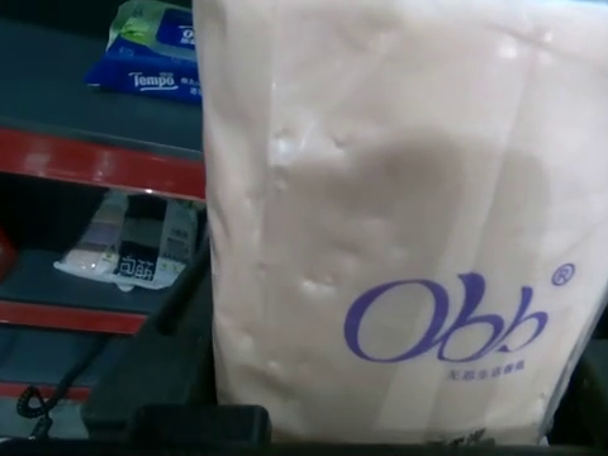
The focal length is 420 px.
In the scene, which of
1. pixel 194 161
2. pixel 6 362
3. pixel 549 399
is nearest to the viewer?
pixel 549 399

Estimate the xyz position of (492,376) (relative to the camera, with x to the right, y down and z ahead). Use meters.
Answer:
(0.033, 0.026, 0.068)

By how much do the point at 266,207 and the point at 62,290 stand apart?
0.78m

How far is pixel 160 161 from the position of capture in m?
0.39

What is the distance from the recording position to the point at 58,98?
39.8 centimetres

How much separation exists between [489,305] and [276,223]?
0.116 feet

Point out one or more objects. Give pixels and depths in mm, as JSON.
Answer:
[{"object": "pack", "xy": [405, 217], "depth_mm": 57}]

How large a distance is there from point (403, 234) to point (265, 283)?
23mm

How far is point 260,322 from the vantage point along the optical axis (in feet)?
0.23

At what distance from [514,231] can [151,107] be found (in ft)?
1.36

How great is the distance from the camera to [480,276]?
6.0 cm

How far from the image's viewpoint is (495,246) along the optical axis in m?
0.06

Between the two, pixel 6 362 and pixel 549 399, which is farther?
pixel 6 362

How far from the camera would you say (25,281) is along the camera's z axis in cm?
71.9

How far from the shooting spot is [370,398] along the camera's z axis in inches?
2.82

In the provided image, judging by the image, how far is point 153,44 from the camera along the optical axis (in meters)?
0.40

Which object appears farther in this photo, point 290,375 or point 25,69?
point 25,69

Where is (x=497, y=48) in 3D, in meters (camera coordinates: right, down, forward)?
(0.024, -0.022, 0.049)
